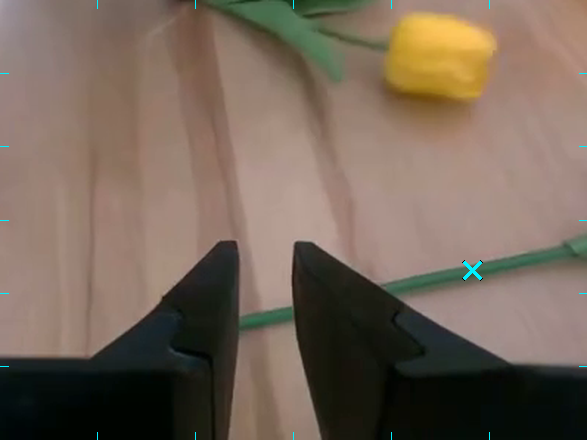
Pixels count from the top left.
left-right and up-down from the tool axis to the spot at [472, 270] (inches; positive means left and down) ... -3.4, 1.7
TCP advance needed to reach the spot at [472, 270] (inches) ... 2.5
